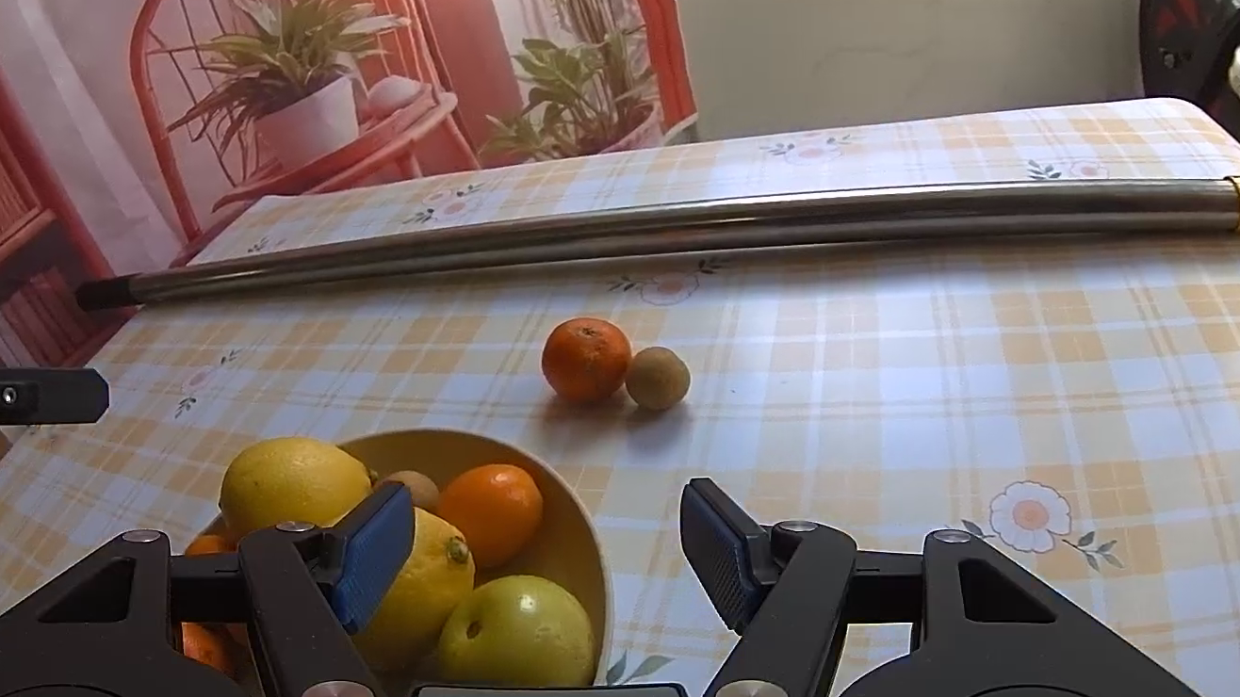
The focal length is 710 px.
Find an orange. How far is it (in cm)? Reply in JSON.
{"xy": [492, 504], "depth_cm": 23.5}
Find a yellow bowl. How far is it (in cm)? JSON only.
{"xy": [565, 556], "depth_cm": 22.7}
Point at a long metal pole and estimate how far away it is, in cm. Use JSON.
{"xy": [1047, 207], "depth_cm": 28.0}
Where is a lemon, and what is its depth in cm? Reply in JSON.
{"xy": [434, 576], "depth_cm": 19.8}
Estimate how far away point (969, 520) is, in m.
0.200
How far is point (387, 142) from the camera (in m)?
0.905
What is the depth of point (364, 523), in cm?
11.3
